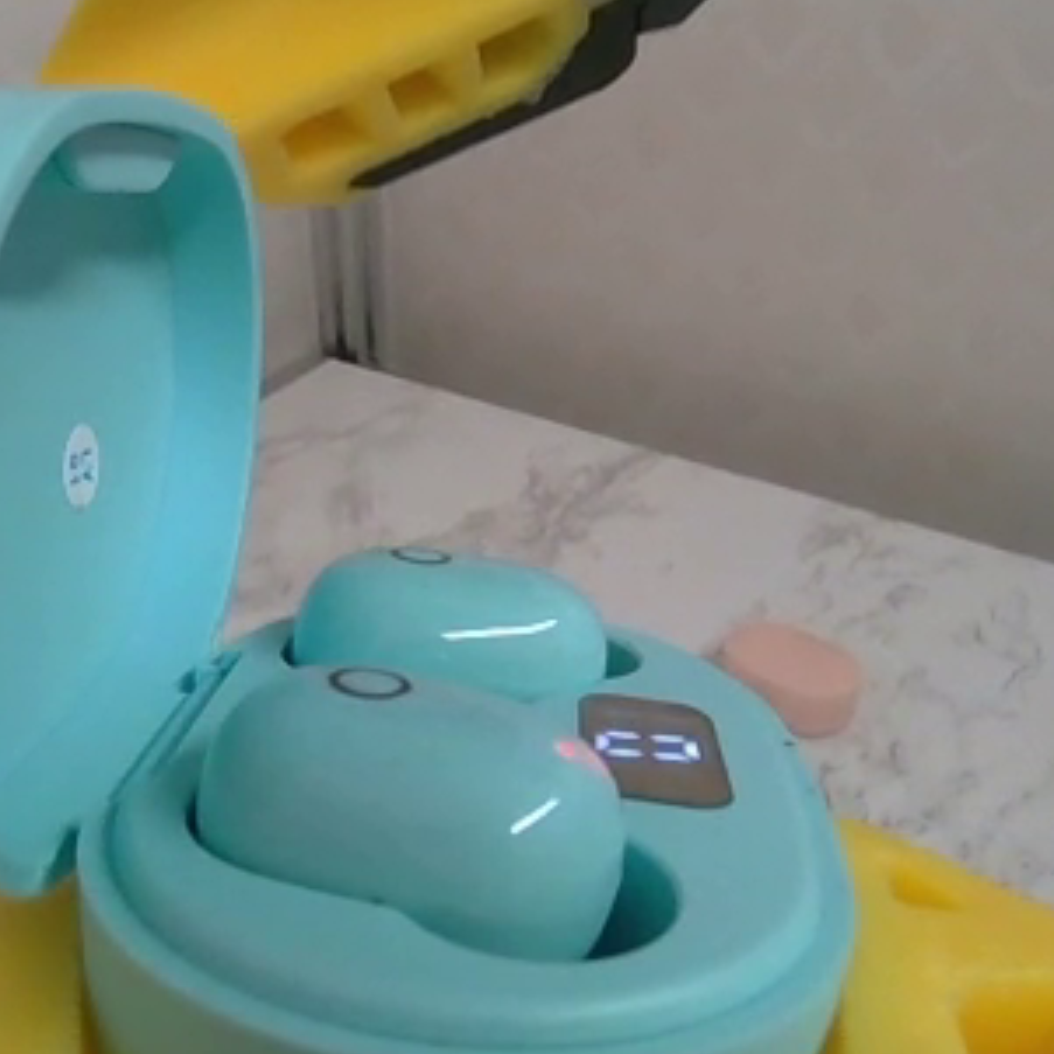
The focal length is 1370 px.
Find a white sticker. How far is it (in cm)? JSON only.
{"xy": [85, 463], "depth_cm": 8.2}
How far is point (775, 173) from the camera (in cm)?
74.2
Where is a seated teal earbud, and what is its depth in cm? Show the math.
Pixel: (435, 800)
Edges: (223, 731), (620, 869)
Size in pixels = sqrt((620 - 223)^2 + (869 - 731)^2) = 420 px
Physical size: about 2.0 cm
Distance = focal length * physical size / size in pixels = 1370 * 2.0 / 420 = 6.5 cm
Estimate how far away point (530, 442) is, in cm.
79.2
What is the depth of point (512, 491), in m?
0.74
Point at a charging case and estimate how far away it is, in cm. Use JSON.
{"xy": [8, 397], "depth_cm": 7.2}
